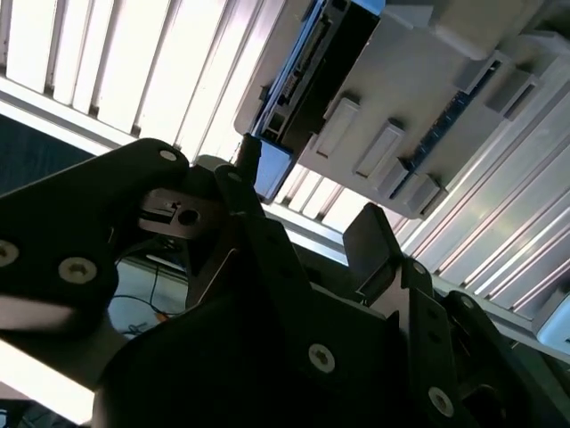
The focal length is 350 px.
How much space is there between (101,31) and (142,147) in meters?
0.246

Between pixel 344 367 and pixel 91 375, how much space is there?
4.6cm

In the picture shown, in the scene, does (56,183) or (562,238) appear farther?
(562,238)

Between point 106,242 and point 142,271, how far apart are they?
1.362m

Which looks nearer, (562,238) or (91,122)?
(91,122)

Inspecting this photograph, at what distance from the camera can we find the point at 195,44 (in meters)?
0.288

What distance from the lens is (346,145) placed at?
0.318m

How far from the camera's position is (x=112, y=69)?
11.84 inches

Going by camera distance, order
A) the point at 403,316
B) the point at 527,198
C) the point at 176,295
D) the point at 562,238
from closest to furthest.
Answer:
the point at 403,316, the point at 527,198, the point at 562,238, the point at 176,295

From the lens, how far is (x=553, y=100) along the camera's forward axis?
0.986 feet

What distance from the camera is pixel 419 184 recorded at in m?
0.334

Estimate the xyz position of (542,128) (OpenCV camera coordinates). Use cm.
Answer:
(23.3, -7.4, 31.4)

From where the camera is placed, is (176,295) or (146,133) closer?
(146,133)

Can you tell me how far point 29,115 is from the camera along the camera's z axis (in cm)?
32.1

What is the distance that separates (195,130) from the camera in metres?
0.327

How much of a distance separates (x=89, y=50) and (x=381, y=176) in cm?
27.7

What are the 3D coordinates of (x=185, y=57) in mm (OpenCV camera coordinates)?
(-82, -128, 293)

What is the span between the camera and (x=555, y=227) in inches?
14.49

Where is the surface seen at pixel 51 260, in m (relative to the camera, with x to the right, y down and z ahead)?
(-0.043, 0.009, 0.064)

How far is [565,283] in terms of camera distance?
396 mm

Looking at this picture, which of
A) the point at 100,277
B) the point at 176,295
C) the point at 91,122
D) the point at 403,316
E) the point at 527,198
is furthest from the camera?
the point at 176,295

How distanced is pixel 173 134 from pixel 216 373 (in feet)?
0.982

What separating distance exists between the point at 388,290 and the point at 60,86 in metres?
0.332
